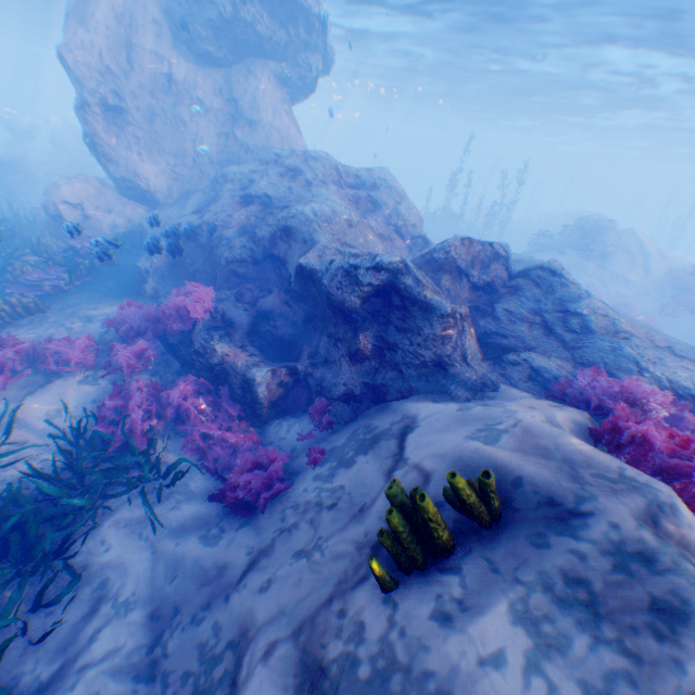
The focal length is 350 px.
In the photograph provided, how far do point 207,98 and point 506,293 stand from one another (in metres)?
15.1

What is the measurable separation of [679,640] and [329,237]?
8.29m

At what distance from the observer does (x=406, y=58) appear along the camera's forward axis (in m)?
25.4

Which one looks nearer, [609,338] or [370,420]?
[370,420]

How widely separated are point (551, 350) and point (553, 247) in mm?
19795

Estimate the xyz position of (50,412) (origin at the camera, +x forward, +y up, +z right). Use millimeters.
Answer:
(6895, -1282, -5893)

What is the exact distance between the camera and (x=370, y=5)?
18.2 metres

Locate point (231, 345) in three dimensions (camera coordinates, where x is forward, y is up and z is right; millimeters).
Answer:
(7488, 35, -2492)

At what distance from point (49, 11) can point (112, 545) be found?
43867 millimetres

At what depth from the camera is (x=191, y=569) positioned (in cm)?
472

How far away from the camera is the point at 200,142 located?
14930 mm

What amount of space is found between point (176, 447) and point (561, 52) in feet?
91.5

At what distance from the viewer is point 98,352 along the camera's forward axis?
816 centimetres

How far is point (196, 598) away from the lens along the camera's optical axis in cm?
440

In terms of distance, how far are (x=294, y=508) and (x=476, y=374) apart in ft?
12.0

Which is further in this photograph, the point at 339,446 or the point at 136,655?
the point at 339,446

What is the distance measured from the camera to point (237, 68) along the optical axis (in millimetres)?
15148

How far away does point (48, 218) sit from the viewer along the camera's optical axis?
1440 centimetres

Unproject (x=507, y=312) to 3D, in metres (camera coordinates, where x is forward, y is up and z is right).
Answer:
(7.60, 0.77, 3.50)

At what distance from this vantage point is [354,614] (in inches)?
118

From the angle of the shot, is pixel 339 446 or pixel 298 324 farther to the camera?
pixel 298 324

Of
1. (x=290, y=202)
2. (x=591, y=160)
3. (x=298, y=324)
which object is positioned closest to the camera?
(x=298, y=324)

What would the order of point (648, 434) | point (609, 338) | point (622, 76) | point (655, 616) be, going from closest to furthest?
point (655, 616) < point (648, 434) < point (609, 338) < point (622, 76)
